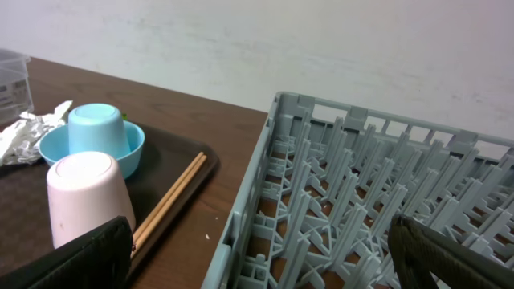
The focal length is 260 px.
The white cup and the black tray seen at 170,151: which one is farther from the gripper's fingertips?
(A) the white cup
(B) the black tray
B
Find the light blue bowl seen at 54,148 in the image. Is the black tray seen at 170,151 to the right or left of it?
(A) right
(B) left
A
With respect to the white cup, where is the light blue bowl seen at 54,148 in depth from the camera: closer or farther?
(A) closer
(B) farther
B
